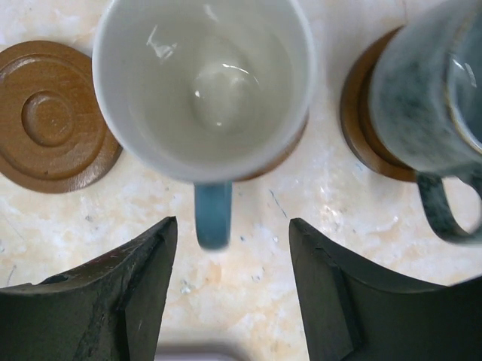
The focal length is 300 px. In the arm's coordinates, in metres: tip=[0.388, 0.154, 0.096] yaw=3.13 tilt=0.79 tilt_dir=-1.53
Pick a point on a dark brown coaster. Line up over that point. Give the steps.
Dark brown coaster: at (59, 147)
Spot straight below the gripper: (233, 222)
Offset right in the picture ≈ -0.134 m
Offset up in the picture ≈ 0.040 m
Picture right, in the arm's axes = (cos(yaw), sin(yaw)) = (cos(3.13), sin(3.13)) = (-1.000, 0.012)
Picture up, in the arm's axes = (-sin(yaw), cos(yaw)) = (-0.012, -1.000)
Move = offset right × picture right + offset up × picture up = -0.134 × (-1.000, 0.012) + 0.040 × (-0.012, -1.000) = (0.134, -0.042) m
Target = tip + move = (0.388, 0.154) + (0.134, -0.042) = (0.522, 0.112) m
Length of the move = √(0.134² + (-0.042)²) = 0.140 m
Already lined up (within 0.02 m)? 0.140 ≥ 0.02, so no
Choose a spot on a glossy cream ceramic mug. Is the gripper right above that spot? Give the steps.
Glossy cream ceramic mug: at (205, 83)
Spot straight below the gripper: (233, 222)
Offset right in the picture ≈ -0.023 m
Offset up in the picture ≈ 0.083 m
Picture right, in the arm's axes = (cos(yaw), sin(yaw)) = (cos(3.13), sin(3.13)) = (-1.000, 0.012)
Picture up, in the arm's axes = (-sin(yaw), cos(yaw)) = (-0.012, -1.000)
Move = offset right × picture right + offset up × picture up = -0.023 × (-1.000, 0.012) + 0.083 × (-0.012, -1.000) = (0.022, -0.083) m
Target = tip + move = (0.388, 0.154) + (0.022, -0.083) = (0.410, 0.071) m
Length of the move = √(0.022² + (-0.083)²) = 0.086 m
Lined up (within 0.02 m)? 0.086 ≥ 0.02, so no
